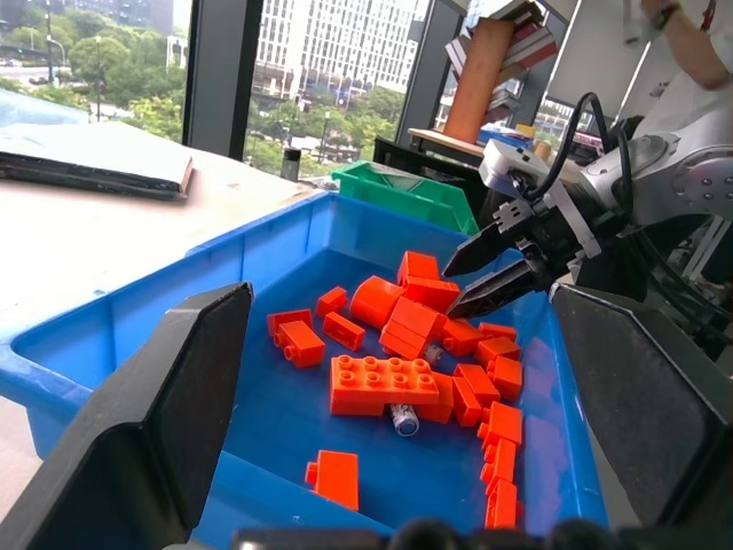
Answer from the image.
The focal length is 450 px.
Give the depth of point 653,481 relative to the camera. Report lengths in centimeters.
Point 653,481 sits about 6.9 centimeters away.
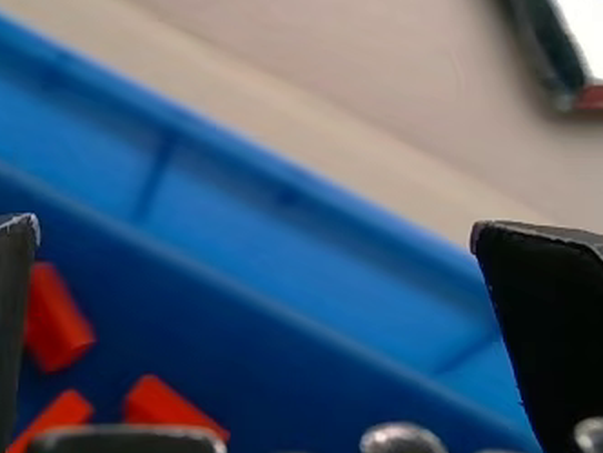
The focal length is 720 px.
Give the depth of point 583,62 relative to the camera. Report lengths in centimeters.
Point 583,62 sits about 31.7 centimeters away.
